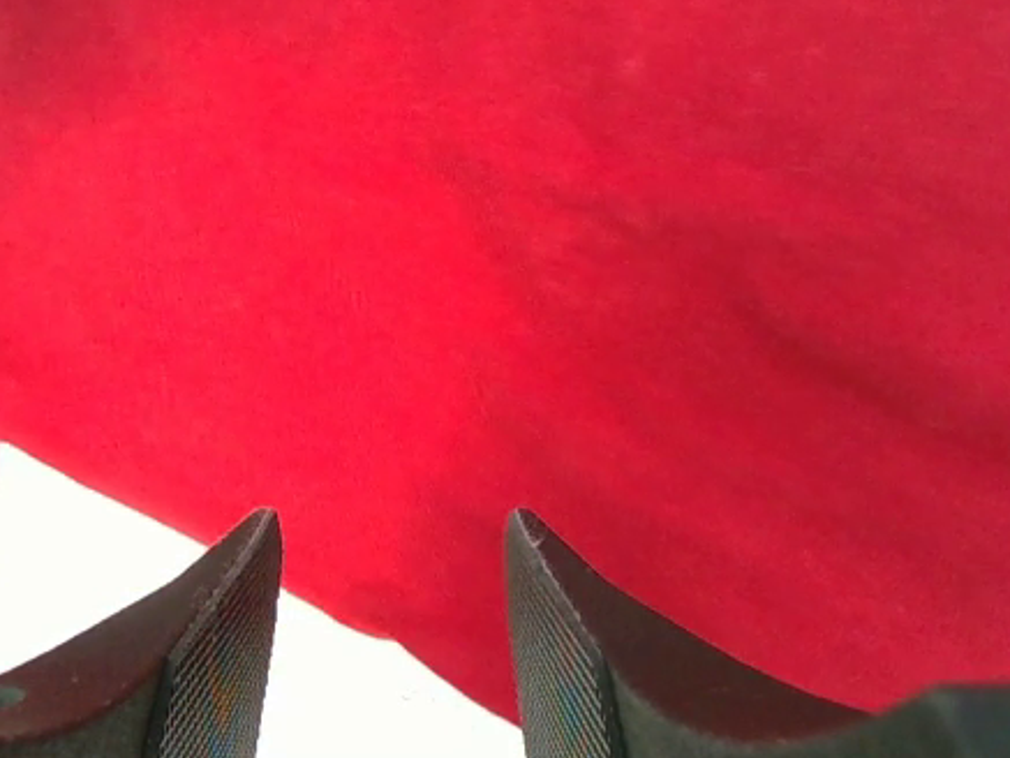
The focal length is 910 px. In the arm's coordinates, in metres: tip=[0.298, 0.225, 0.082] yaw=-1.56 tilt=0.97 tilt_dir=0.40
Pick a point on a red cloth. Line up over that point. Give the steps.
Red cloth: pixel (666, 199)
Where the gripper would land: (536, 495)
Offset right in the image ≈ 0.030 m
Offset up in the image ≈ 0.064 m
Image right, in the arm's axes = (cos(yaw), sin(yaw)) = (cos(-1.56), sin(-1.56)) = (0.011, -1.000)
Image up, in the arm's axes = (-sin(yaw), cos(yaw)) = (1.000, 0.011)
Move = offset right · image right + offset up · image up = 0.030 · (0.011, -1.000) + 0.064 · (1.000, 0.011) = (0.064, -0.029) m
Target = tip + move = (0.298, 0.225) + (0.064, -0.029) = (0.362, 0.196) m
Distance to move = √(0.064² + (-0.029)²) = 0.070 m
Lined up already (within 0.02 m)? 0.070 ≥ 0.02, so no
